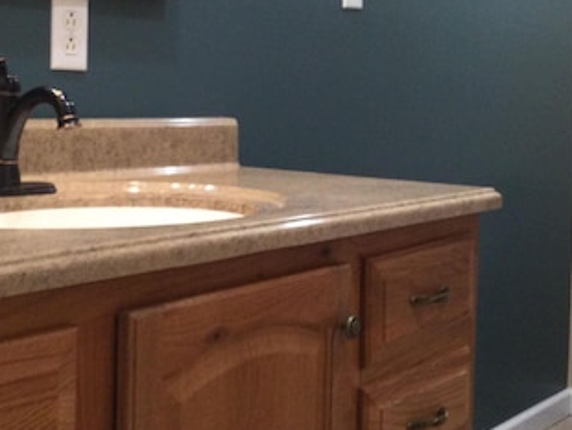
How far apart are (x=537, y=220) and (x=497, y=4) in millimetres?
687

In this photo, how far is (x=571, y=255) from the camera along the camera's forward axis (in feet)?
10.0

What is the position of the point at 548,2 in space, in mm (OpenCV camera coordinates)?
(792, -639, 2790)

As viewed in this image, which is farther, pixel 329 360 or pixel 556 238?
pixel 556 238

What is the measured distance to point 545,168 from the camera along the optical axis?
9.36ft

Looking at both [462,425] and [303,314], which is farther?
[462,425]

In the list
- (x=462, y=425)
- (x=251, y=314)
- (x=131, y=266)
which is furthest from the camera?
(x=462, y=425)

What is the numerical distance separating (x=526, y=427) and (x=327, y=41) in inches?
58.0

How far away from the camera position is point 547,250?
2.90 meters

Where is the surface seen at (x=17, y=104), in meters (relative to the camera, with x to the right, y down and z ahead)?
(-0.37, -0.15, 1.28)

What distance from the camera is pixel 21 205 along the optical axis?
4.07 ft

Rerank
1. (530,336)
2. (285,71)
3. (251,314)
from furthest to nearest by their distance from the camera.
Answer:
(530,336) → (285,71) → (251,314)

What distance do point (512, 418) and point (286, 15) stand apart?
151 cm

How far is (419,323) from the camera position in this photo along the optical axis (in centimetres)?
131

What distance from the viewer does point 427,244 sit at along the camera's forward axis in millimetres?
1304

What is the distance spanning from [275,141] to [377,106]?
1.17 ft

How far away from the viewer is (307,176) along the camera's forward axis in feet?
5.27

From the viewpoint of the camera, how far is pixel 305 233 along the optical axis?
105 centimetres

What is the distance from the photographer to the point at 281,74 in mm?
1888

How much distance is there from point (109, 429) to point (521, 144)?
2.04m

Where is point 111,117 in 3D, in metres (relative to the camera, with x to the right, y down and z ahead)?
(-0.29, -0.16, 1.57)

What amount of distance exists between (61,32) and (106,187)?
28cm

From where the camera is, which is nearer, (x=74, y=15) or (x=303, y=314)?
(x=303, y=314)
